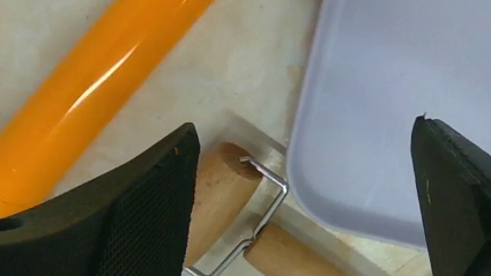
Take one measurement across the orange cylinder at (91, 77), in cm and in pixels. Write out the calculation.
Actual size ≈ 3.2 cm
Edge pixels: (67, 54), (122, 106)
Apparent size = √((122 - 67)² + (106 - 54)²) = 76 px
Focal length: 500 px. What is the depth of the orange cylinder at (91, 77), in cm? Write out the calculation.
Distance from the camera = focal length × actual size / apparent size = 500 × 3.2 / 76 = 21.1 cm
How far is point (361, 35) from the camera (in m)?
0.23
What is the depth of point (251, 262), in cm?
23.6
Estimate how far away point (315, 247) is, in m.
0.26
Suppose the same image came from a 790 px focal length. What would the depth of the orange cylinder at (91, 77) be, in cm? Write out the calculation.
Distance from the camera = focal length × actual size / apparent size = 790 × 3.2 / 76 = 33.3 cm
